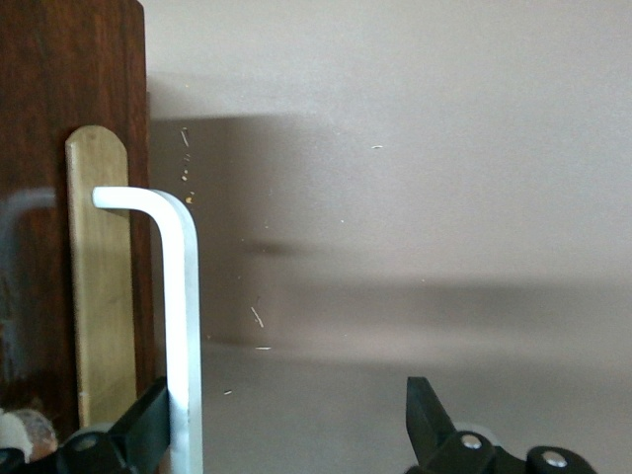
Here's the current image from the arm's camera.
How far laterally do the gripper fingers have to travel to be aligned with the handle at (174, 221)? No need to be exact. Left by 0.04m
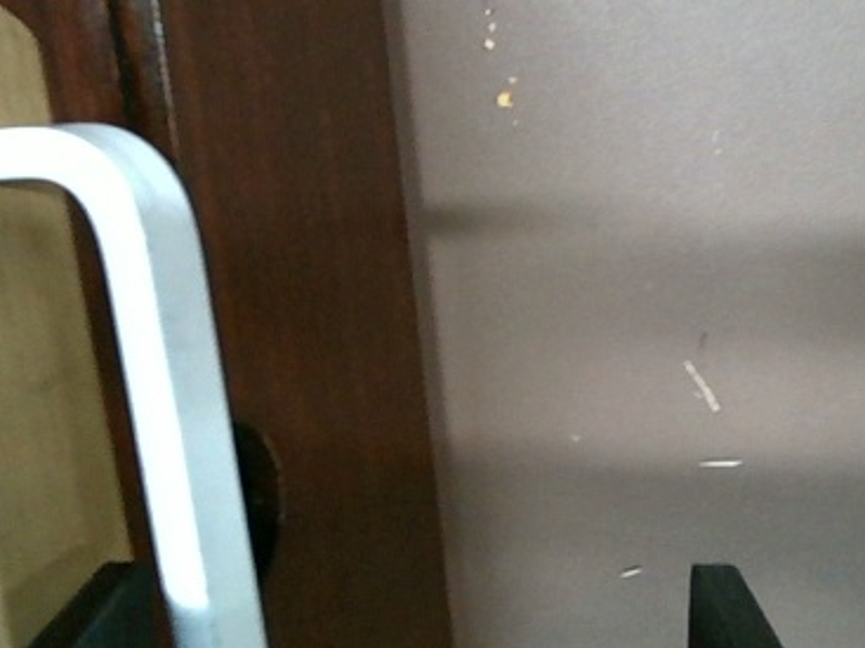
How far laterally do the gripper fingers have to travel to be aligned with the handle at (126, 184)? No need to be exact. Left by 0.04m
